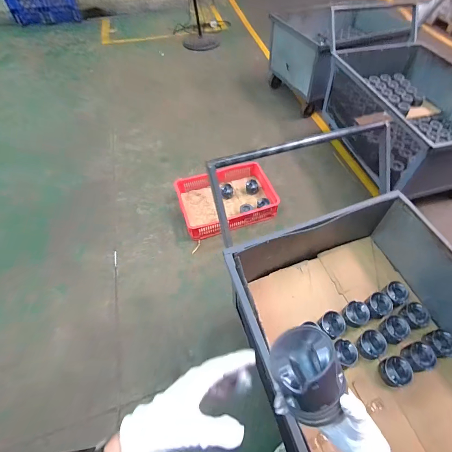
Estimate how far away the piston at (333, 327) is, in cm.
99.8
